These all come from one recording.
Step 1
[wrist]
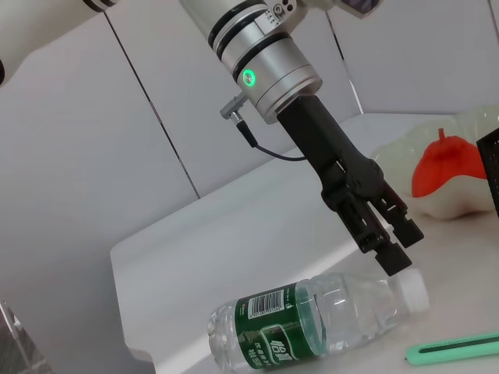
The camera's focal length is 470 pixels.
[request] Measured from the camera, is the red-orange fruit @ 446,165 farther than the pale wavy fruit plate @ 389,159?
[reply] No
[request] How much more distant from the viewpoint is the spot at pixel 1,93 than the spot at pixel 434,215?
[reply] Approximately 0.326 m
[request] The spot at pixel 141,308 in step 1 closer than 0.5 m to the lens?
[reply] No
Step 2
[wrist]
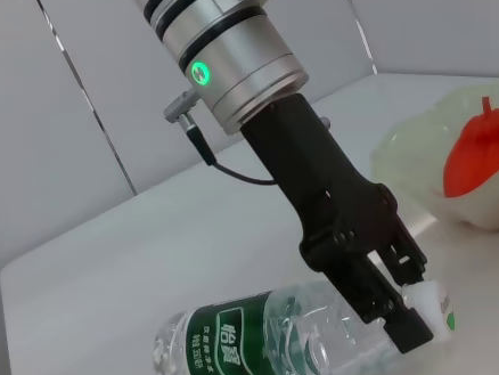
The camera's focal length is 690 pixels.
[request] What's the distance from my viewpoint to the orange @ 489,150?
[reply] Approximately 0.491 m
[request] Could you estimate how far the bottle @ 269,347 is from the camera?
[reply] Approximately 0.384 m
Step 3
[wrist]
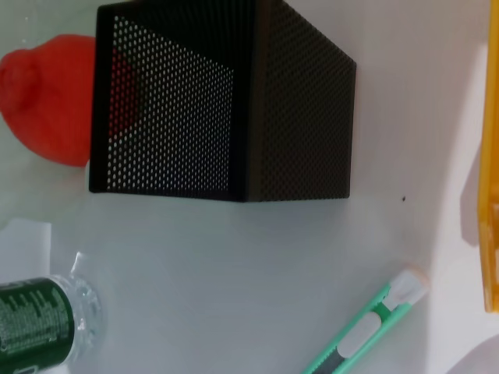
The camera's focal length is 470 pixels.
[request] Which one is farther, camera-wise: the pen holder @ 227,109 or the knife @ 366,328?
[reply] The pen holder
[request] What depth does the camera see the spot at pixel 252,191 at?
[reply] Approximately 0.155 m
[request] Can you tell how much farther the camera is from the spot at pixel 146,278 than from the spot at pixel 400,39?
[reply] Approximately 0.075 m
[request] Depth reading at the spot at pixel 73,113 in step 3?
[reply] Approximately 0.279 m
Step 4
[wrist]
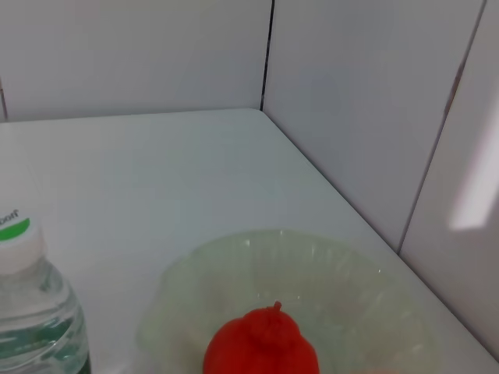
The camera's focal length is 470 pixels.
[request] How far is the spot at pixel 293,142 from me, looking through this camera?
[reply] Approximately 0.745 m
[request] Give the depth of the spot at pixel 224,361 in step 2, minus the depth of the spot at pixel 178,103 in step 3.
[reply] 0.168 m
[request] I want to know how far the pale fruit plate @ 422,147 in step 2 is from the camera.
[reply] Approximately 0.596 m
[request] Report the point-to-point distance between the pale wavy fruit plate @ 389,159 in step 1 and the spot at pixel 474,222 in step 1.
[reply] Approximately 0.147 m
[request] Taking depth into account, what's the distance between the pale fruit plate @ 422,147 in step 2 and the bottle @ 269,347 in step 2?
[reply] Approximately 0.281 m
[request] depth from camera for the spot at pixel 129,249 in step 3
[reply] Approximately 0.320 m
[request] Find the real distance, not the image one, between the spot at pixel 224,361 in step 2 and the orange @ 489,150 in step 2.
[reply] Approximately 0.241 m
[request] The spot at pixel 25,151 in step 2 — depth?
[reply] Approximately 0.899 m
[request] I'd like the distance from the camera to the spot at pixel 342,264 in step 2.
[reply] Approximately 0.342 m
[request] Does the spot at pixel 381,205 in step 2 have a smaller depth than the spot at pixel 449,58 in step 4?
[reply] Yes
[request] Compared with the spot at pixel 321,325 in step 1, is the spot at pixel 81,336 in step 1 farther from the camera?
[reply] Yes
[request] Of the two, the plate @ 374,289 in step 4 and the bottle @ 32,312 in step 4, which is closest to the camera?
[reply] The bottle
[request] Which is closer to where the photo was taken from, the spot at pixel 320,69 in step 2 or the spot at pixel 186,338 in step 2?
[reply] The spot at pixel 186,338 in step 2
